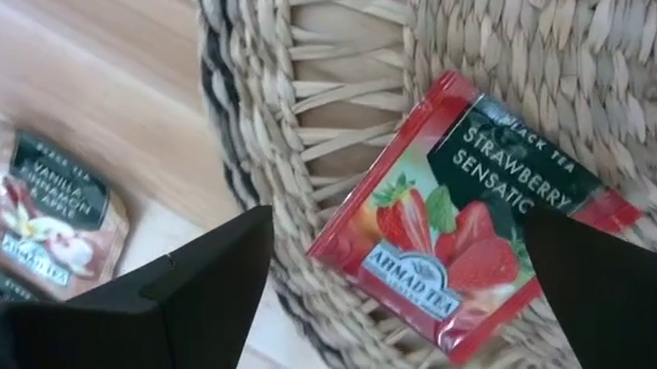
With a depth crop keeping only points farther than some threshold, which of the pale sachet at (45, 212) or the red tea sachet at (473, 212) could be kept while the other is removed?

The pale sachet.

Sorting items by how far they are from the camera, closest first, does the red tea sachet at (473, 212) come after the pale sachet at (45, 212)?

No.

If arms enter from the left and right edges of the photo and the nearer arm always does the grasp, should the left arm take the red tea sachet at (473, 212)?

No.

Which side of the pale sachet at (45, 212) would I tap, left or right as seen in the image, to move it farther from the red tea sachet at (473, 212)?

Right.

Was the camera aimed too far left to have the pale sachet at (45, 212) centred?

No.

